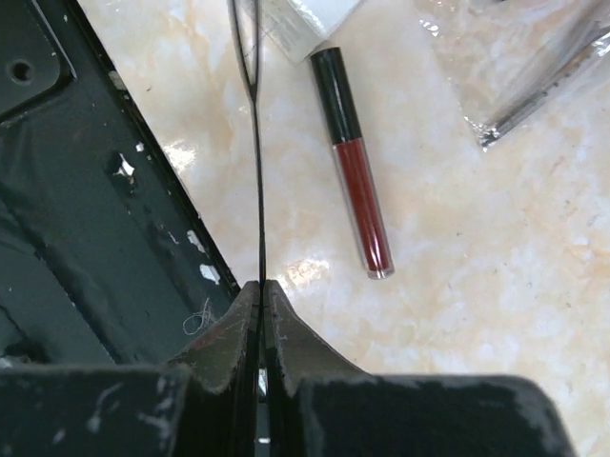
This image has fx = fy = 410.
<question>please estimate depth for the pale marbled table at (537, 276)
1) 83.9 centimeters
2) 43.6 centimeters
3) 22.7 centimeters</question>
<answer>3)</answer>
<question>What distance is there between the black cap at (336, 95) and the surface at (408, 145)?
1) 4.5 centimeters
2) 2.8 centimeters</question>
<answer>1)</answer>
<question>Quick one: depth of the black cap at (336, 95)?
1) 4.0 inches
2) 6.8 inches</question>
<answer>2)</answer>
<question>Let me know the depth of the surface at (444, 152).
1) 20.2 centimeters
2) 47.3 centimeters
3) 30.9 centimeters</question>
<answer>1)</answer>
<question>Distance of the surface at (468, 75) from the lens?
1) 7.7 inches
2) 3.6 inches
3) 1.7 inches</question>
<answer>1)</answer>
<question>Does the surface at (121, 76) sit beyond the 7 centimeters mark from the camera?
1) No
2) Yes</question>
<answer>2)</answer>
